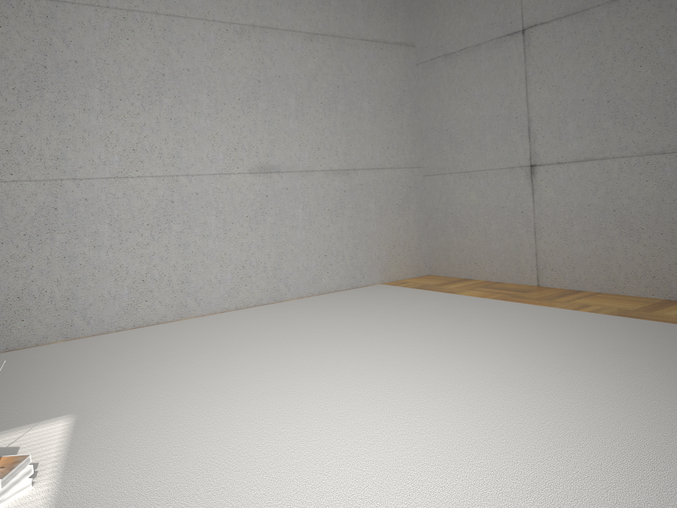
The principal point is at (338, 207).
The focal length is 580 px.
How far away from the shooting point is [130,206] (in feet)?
15.1

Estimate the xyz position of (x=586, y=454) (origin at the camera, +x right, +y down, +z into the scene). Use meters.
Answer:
(0.84, 0.84, 1.99)

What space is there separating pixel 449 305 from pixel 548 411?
7.45 feet

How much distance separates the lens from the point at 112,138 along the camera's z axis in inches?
178

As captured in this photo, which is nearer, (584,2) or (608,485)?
(608,485)

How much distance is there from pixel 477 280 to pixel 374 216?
1209 mm

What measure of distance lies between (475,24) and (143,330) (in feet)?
13.5

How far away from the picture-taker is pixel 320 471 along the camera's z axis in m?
1.99

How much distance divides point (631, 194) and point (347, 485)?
3621mm

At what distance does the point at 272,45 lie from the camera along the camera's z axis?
536 cm

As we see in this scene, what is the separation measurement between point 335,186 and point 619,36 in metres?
2.75

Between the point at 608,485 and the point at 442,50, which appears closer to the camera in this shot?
the point at 608,485

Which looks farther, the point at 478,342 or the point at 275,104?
the point at 275,104

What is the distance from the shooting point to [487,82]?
5612 millimetres

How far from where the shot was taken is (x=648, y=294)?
177 inches

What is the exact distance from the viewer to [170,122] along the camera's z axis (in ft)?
15.7

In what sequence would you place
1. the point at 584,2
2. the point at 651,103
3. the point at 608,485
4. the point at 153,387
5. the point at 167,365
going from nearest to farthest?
the point at 608,485, the point at 153,387, the point at 167,365, the point at 651,103, the point at 584,2

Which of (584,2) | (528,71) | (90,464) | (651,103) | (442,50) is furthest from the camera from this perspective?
(442,50)

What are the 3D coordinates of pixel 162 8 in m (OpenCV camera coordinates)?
(-1.44, -1.62, 4.77)

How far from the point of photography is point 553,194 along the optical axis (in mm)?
5102

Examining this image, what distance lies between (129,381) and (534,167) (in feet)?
12.4

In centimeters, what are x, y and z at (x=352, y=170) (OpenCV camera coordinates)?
(14, -37, 585)

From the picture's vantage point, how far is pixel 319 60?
566cm
